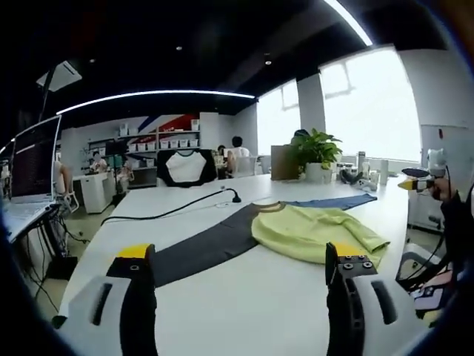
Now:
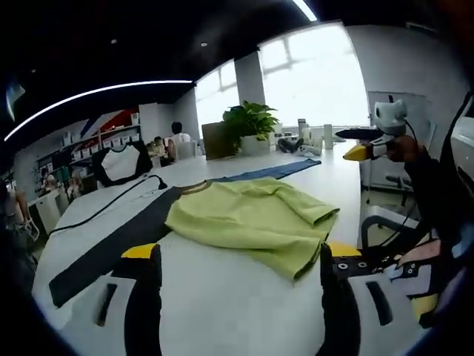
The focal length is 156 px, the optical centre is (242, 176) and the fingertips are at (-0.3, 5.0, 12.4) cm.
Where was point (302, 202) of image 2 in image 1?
[363, 233]
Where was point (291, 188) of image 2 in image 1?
[355, 221]
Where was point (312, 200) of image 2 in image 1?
[370, 233]
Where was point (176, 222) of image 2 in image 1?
[265, 237]
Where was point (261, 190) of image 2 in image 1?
[333, 220]
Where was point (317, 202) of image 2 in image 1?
[374, 235]
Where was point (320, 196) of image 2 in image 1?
[376, 229]
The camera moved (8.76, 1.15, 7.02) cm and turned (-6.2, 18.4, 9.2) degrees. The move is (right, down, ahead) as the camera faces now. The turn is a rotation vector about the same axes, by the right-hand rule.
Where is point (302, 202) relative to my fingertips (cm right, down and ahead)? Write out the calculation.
Match in image 1: (363, 233)
Lens distortion: too large to triangulate
Depth ≈ 28.0 cm
Right of the camera ≈ 11.5 cm
Down from the camera ≈ 5.1 cm
Offset = (right, down, depth) - fingertips = (11.5, 5.1, 28.0) - (-0.3, 5.0, 12.4) = (11.8, 0.1, 15.6) cm
Between the fingers? no
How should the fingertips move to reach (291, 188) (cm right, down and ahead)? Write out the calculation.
Match in image 1: (355, 221)
Lens distortion: too large to triangulate
Depth ≈ 34.5 cm
Right of the camera ≈ 11.3 cm
Down from the camera ≈ 2.9 cm
Offset = (right, down, depth) - fingertips = (11.3, 2.9, 34.5) - (-0.3, 5.0, 12.4) = (11.6, -2.1, 22.1) cm
Between the fingers? no
